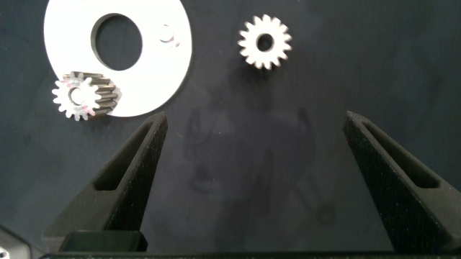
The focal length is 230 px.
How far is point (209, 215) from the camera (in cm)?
25.4
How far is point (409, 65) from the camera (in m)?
0.210
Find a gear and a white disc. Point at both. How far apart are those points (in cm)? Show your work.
Gear: at (268, 27), depth: about 18.7 cm
White disc: at (148, 83), depth: about 22.0 cm
Gap across the image: about 11.5 cm
Depth gap = 22.0 - 18.7 = 3.3 cm
Straight-line distance = sqrt(gap across the image^2 + depth gap^2) = sqrt(11.5^2 + 3.3^2) = 12.0 cm
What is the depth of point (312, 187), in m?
0.241
